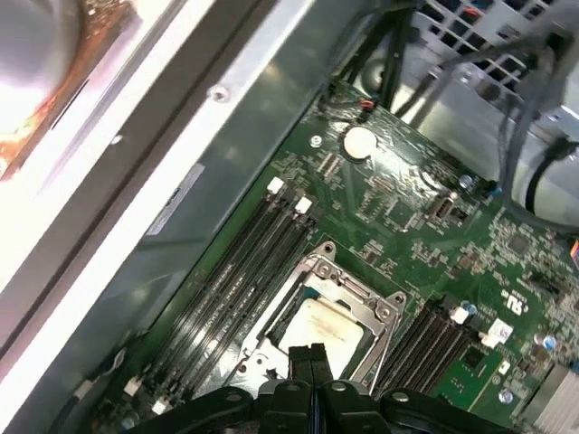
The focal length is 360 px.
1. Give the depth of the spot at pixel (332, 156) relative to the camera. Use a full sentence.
The distance between the lens and the spot at pixel (332, 156) is 233 millimetres.
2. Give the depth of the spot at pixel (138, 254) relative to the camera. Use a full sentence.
The distance between the lens and the spot at pixel (138, 254) is 124 millimetres.
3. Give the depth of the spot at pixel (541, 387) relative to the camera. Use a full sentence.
The distance between the lens and the spot at pixel (541, 387) is 227 millimetres.
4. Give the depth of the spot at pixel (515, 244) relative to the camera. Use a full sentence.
The distance between the lens and the spot at pixel (515, 244) is 232 millimetres.
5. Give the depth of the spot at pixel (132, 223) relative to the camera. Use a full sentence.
The distance between the lens and the spot at pixel (132, 223) is 81 millimetres.
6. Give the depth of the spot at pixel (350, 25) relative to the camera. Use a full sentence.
The distance between the lens and the spot at pixel (350, 25) is 191 millimetres.
